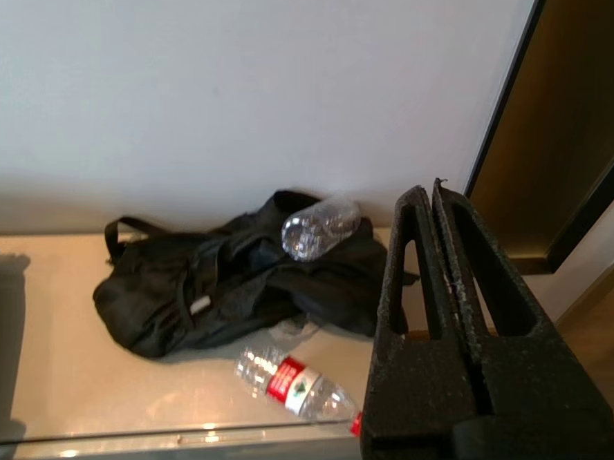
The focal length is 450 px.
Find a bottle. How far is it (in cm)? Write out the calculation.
Position in the image: (278, 377)
Endpoints: (291, 411), (311, 368)
Size in the image = √((311 − 291)² + (411 − 368)²) = 47 px
Actual size ≈ 6.3 cm
Depth = focal length × actual size / size in the image = 450 × 6.3 / 47 = 60.3 cm
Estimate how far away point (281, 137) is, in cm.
67.4
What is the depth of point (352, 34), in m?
0.540
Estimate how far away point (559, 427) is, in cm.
6.4
